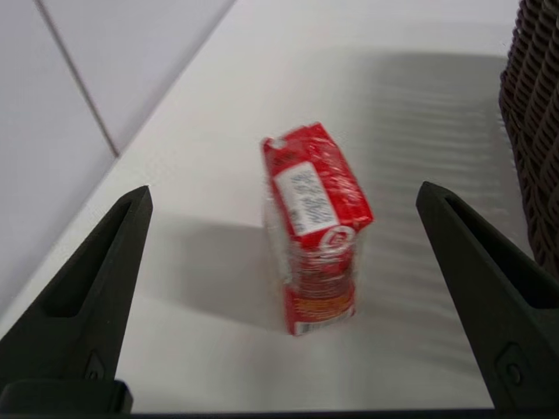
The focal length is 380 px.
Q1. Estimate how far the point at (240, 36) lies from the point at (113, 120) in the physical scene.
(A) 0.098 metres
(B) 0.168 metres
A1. (B)

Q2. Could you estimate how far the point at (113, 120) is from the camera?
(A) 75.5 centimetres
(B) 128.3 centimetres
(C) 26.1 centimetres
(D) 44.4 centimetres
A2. (C)

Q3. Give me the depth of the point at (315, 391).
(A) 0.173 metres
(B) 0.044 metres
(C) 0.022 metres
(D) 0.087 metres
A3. (A)

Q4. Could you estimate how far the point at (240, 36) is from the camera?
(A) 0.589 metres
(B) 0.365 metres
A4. (B)

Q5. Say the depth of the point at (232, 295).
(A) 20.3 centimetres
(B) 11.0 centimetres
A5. (A)

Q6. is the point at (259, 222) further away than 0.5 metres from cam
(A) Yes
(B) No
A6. (B)

